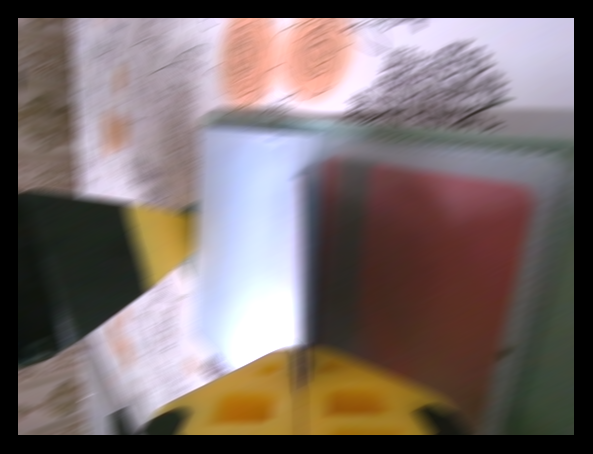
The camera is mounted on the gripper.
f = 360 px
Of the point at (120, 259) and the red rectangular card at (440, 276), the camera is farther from the point at (120, 259).
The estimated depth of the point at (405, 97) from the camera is 0.09 m.
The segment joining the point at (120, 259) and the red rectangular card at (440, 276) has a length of 0.12 m.
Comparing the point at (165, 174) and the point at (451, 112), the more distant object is the point at (165, 174).
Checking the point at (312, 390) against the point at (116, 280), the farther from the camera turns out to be the point at (116, 280).
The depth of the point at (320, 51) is 0.11 m.
